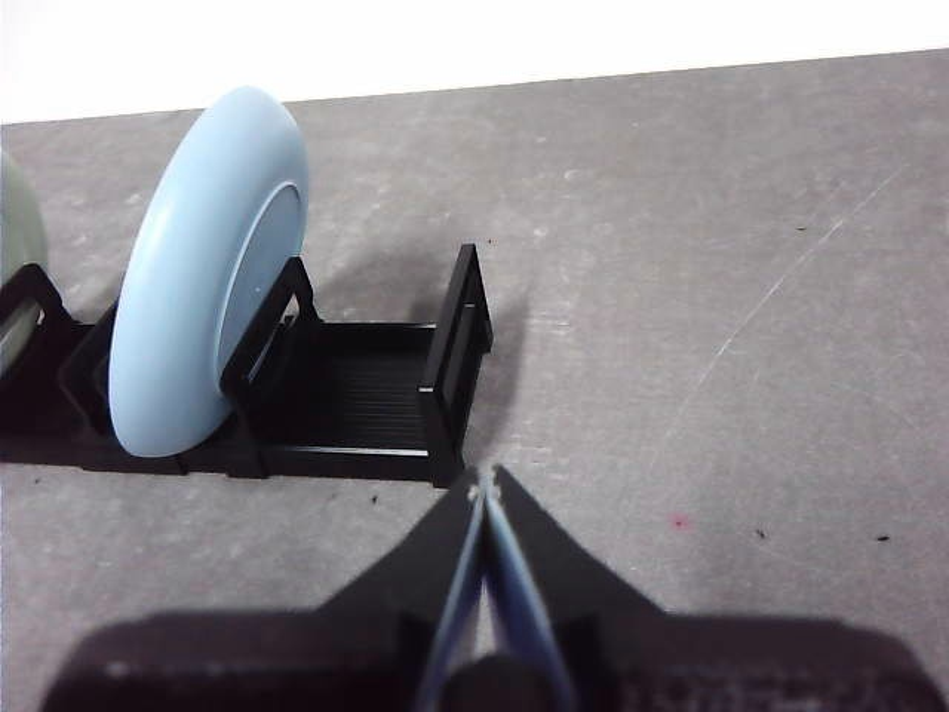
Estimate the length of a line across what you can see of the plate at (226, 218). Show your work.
Physical size ≈ 18.3 cm
Edge pixels: (127, 451), (278, 103)
Apparent size = √((278 - 127)² + (451 - 103)²) = 379 px
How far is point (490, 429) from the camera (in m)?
0.389
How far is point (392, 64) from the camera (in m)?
0.740
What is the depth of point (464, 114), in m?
0.689
